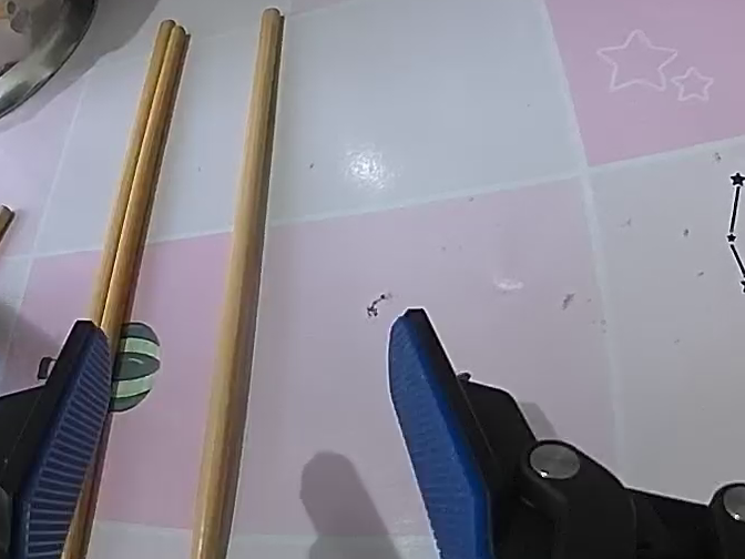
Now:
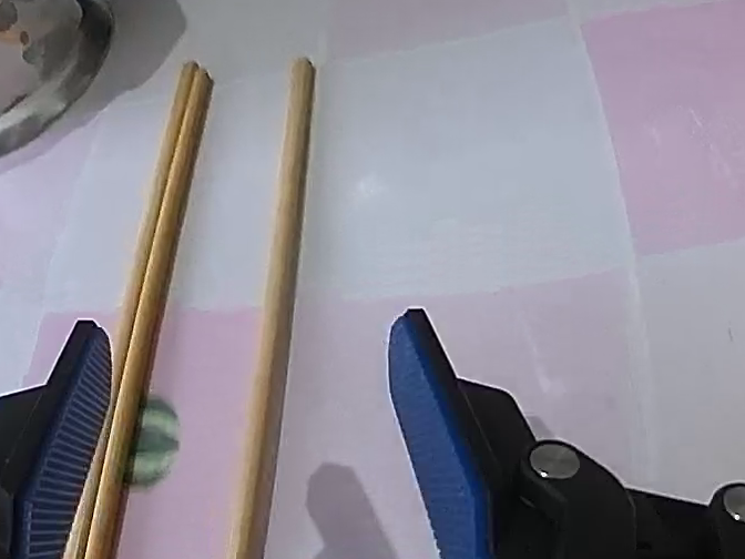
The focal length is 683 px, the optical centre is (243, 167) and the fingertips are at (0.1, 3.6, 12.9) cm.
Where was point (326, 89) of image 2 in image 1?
[294, 36]
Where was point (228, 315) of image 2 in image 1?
[204, 244]
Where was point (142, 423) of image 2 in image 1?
[124, 351]
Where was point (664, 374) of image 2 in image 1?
[621, 272]
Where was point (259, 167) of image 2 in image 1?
[232, 110]
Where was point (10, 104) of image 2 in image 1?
[0, 72]
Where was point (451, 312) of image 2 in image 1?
[415, 224]
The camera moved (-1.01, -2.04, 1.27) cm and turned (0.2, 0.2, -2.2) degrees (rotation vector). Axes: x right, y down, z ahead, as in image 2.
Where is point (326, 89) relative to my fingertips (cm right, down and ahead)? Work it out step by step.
Same point in image 1: (294, 36)
Lens distortion: small
Without the rotation = (294, 36) rotated by (-0.2, -0.2, 2.2) degrees = (297, 41)
Parallax in y = 41 − 89 = -48 px
Pixels from centre = 41 − 167 = -126 px
Depth = (focal length × move down − pixels from centre × move ahead) ÷ parallax = (683 × (-2.04) − (-126) × 1.27) ÷ (-48) = (-1393.32 − (-160.02)) ÷ (-48) = -1233.3 ÷ (-48) = 25.7 cm
Right of the camera = (x − centre x) × depth ÷ focal length = (326 − 243) × 25.7 ÷ 683 = 3.1 cm
Down from the camera = (y − centre y) × depth ÷ focal length = (89 − 167) × 25.7 ÷ 683 = -2.9 cm
Offset = (right, down, depth) − fingertips = (3.1, -2.9, 25.7) − (0.1, 3.6, 12.9) = (3.0, -6.5, 12.8) cm
Between the fingers? no
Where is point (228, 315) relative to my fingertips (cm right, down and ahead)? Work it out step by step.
Same point in image 1: (204, 244)
Lens distortion: small
Without the rotation = (204, 244) rotated by (-0.2, -0.2, 2.2) degrees = (199, 245)
Parallax in y = 245 − 315 = -70 px
Pixels from centre = 245 − 167 = 78 px
Depth = (focal length × move down − pixels from centre × move ahead) ÷ parallax = (683 × (-2.04) − 78 × 1.27) ÷ (-70) = (-1393.32 − 99.06) ÷ (-70) = -1492.38 ÷ (-70) = 21.3 cm
Right of the camera = (x − centre x) × depth ÷ focal length = (228 − 243) × 21.3 ÷ 683 = -0.5 cm
Down from the camera = (y − centre y) × depth ÷ focal length = (315 − 167) × 21.3 ÷ 683 = 4.6 cm
Offset = (right, down, depth) − fingertips = (-0.5, 4.6, 21.3) − (0.1, 3.6, 12.9) = (-0.6, 1.0, 8.4) cm
Between the fingers? no
